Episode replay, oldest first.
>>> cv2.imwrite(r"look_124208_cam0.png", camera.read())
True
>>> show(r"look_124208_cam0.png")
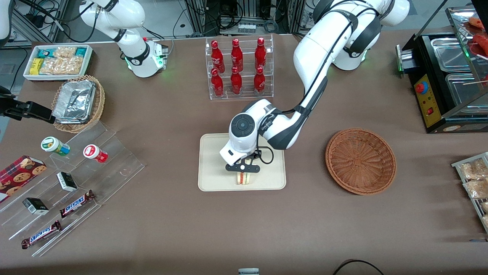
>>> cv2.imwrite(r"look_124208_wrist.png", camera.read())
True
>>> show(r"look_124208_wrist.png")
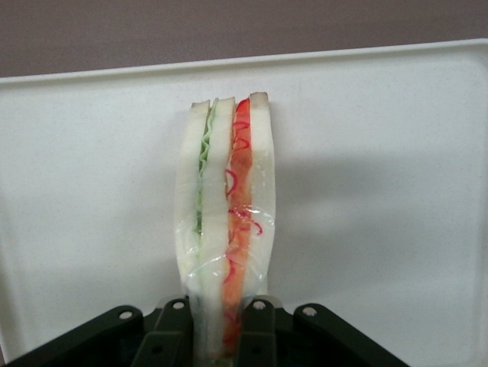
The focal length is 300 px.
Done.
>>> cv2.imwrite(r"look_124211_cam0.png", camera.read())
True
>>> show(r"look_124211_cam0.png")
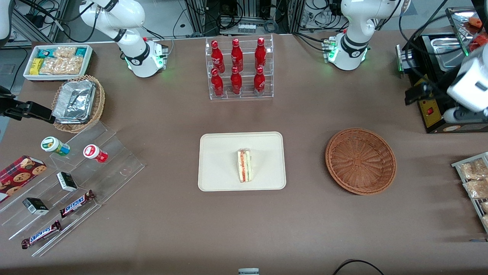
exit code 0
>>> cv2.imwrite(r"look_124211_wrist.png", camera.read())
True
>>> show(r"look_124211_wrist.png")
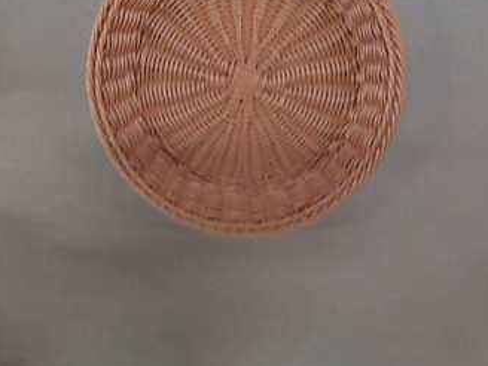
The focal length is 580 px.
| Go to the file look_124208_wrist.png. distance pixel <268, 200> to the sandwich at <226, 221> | 21 mm |
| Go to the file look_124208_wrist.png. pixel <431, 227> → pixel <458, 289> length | 56 mm |
